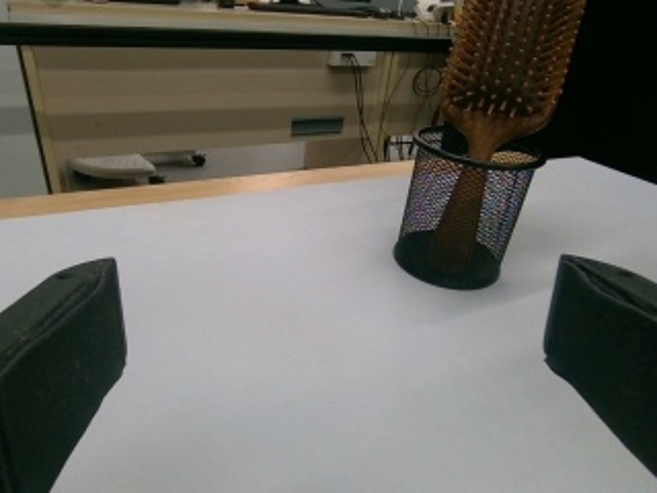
- Looking at this photo, what's the depth of the surface at (x=479, y=298) in inches?
- 12.8 inches
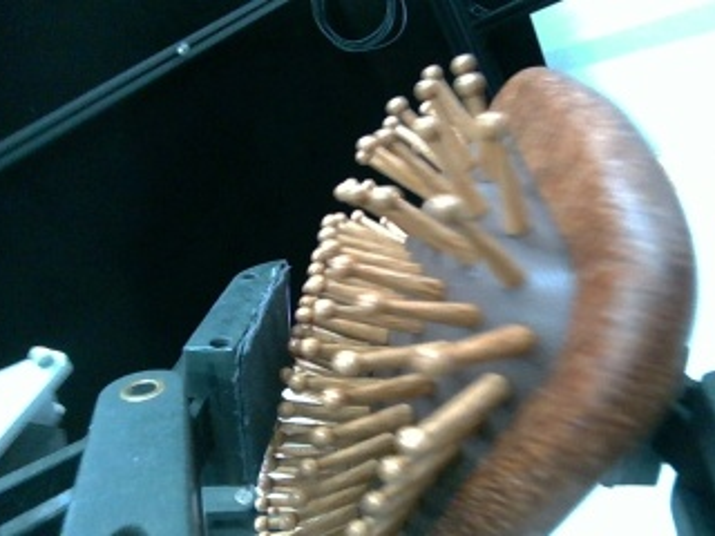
- Looking at this photo, what's the depth of the surface at (x=63, y=179) in inches?
- 40.8 inches
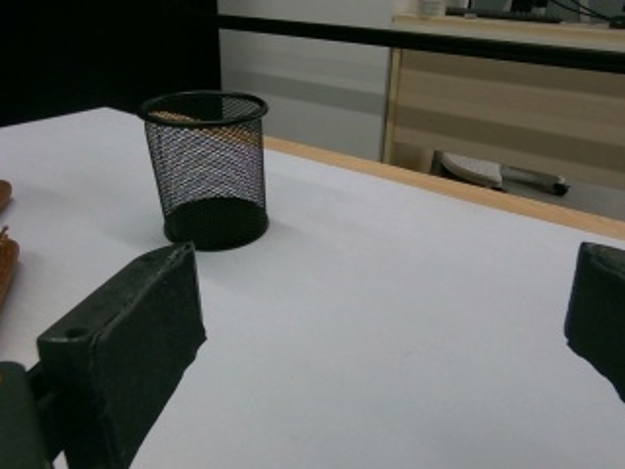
- Looking at this photo, what's the depth of the surface at (x=588, y=126) in inches?
- 46.0 inches
